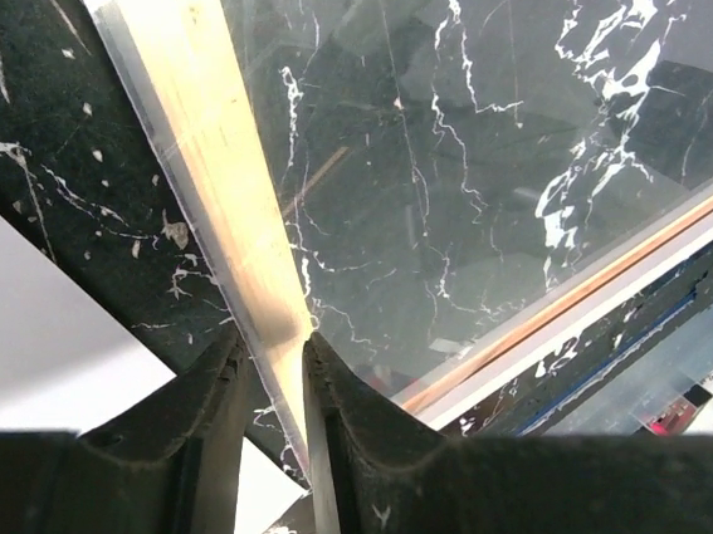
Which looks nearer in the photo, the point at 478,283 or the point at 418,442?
the point at 418,442

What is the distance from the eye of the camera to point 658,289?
0.423 m

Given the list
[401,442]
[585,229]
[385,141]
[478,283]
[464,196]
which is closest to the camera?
[401,442]

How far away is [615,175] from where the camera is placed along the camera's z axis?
0.258 metres

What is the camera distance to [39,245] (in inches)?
4.44

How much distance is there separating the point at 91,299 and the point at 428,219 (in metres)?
0.115

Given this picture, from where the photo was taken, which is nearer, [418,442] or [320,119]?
[418,442]

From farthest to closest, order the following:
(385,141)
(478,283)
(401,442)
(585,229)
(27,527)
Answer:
(585,229), (478,283), (385,141), (401,442), (27,527)

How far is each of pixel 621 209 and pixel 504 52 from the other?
0.498ft

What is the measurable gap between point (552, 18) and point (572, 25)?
0.011m

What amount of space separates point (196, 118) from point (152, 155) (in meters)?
0.013

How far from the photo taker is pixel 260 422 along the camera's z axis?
0.215 m

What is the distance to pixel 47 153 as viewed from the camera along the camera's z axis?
10.2 centimetres

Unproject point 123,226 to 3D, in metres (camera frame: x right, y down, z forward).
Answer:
(-0.055, -0.010, 0.122)

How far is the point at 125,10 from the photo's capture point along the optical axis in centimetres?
9.2

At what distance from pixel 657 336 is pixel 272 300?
463 millimetres

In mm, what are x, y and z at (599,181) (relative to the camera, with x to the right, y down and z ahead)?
(105, -37, 254)

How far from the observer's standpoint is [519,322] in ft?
0.949

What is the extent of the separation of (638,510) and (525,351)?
0.867ft

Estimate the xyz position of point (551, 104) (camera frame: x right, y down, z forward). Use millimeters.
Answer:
(65, -55, 196)

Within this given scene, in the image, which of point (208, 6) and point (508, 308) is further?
point (508, 308)

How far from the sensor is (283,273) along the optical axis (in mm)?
150

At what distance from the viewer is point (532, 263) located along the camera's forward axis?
26.6 centimetres
